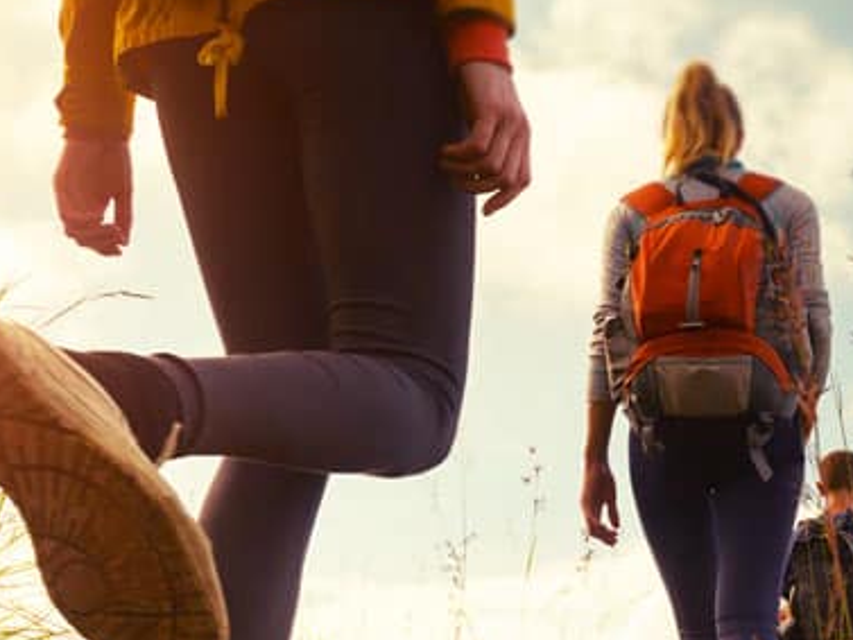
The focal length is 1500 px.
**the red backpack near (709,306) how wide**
About 1.0 feet

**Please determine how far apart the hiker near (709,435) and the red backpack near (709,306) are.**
About 0.8 feet

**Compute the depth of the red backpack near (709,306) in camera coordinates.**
About 9.1 feet

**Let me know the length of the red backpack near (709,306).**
About 1.5 feet

